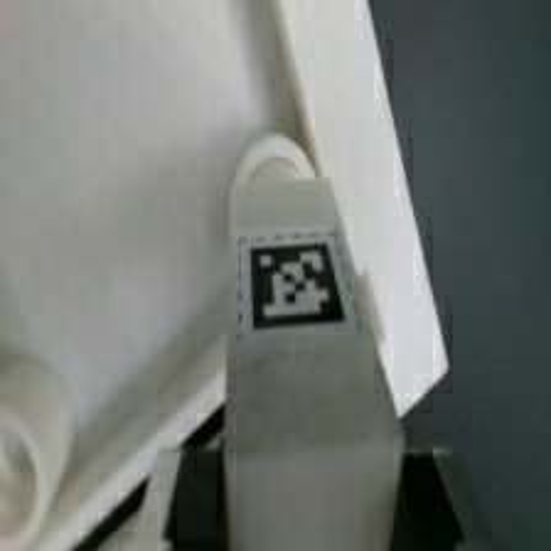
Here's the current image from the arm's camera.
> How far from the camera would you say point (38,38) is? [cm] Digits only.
14.3
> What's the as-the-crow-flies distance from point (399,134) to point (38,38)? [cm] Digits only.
14.3
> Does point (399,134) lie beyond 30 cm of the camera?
no
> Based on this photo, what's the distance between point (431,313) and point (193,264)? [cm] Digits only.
9.6
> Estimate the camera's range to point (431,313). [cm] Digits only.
15.0
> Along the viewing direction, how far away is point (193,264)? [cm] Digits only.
16.1
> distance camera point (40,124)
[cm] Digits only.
14.7
